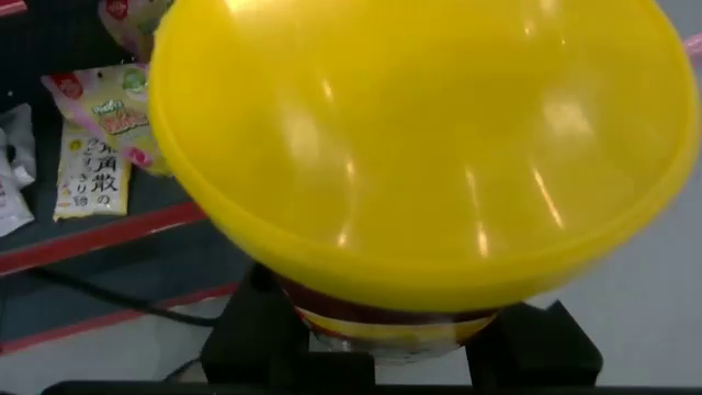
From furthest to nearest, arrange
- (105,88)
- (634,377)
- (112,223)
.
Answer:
(634,377)
(112,223)
(105,88)

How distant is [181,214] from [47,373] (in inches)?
32.24

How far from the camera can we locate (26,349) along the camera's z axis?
103.8cm

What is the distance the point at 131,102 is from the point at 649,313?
51.05 inches

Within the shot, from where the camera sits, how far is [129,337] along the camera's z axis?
3.357ft

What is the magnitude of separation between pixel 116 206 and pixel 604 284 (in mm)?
1215

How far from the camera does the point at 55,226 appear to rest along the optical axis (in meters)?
0.638

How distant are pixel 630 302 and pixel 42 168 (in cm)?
143.5

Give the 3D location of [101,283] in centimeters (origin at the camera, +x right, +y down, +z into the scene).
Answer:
(-69.5, 24.0, 101.2)

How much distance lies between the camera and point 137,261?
3.355ft

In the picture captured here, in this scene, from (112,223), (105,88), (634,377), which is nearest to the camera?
(105,88)

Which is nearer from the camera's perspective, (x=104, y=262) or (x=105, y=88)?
(x=105, y=88)

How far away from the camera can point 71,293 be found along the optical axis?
1008 millimetres

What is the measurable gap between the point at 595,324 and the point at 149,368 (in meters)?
1.228

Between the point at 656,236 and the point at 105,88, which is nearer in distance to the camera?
the point at 105,88

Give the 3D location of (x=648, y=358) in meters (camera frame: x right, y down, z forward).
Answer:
(0.777, 0.416, 0.940)

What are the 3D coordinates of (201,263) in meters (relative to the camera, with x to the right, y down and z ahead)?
(-0.411, 0.183, 1.004)

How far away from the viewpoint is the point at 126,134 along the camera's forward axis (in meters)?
0.542

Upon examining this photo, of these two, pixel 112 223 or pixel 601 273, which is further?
pixel 601 273

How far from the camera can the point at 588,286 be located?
102.4cm

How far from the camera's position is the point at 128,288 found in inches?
39.46

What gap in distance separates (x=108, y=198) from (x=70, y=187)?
2.94 inches

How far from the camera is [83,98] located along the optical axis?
509 millimetres
